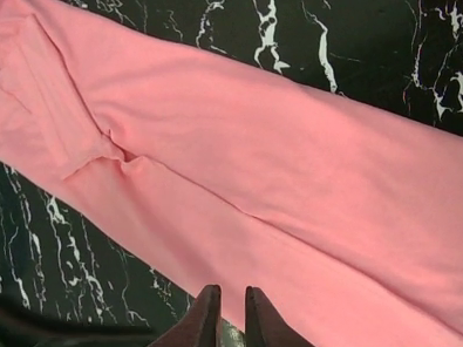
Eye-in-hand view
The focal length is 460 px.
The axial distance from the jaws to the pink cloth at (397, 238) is 5.1 inches.
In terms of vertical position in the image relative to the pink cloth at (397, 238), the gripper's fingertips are further down.
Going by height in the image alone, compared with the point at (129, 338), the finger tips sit higher.
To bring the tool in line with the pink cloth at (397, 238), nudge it right.
